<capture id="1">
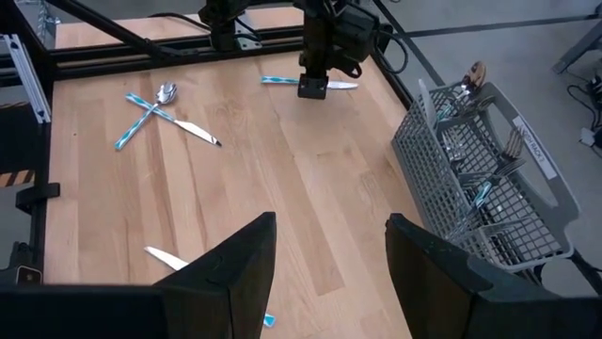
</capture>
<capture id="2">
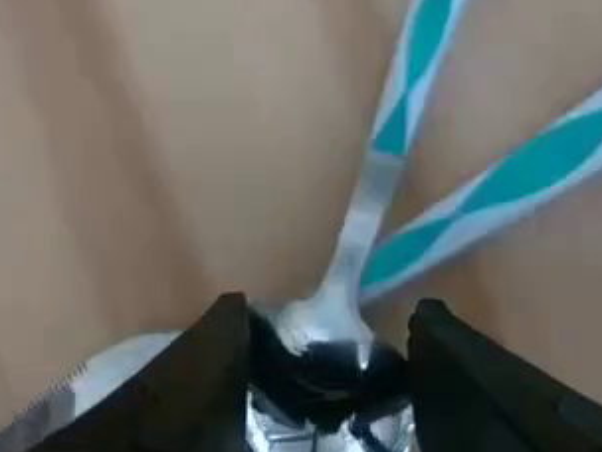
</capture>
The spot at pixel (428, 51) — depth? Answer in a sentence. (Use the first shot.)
That's 228.3 centimeters.
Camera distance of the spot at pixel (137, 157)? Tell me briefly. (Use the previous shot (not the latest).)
55.9 centimeters.
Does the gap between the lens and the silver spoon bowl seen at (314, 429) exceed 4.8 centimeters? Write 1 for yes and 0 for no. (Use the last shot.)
1
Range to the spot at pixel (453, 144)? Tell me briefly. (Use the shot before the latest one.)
Approximately 55.4 centimeters.
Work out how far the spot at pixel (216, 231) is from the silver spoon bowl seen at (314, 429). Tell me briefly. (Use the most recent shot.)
Estimated: 3.4 centimeters.
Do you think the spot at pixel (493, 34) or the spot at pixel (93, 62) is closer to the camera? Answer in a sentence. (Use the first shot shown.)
The spot at pixel (93, 62) is nearer the lens.
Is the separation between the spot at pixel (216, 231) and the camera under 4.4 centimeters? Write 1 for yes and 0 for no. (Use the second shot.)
0
